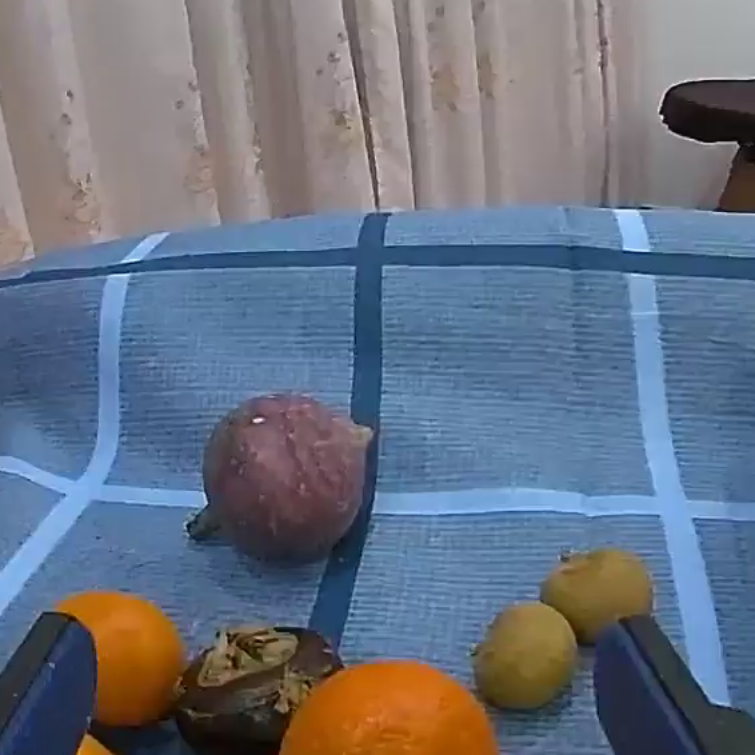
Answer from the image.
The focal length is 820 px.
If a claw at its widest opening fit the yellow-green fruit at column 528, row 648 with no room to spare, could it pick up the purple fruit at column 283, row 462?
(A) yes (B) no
(B) no
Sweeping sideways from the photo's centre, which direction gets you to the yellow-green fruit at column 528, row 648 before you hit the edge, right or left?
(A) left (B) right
(B) right
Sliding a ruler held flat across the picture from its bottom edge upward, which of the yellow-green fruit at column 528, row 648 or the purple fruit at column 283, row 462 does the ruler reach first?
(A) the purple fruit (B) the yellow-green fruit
(B) the yellow-green fruit
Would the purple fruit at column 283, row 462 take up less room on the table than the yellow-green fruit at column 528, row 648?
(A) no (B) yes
(A) no
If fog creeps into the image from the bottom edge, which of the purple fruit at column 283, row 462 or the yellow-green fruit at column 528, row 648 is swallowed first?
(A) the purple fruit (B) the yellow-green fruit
(B) the yellow-green fruit
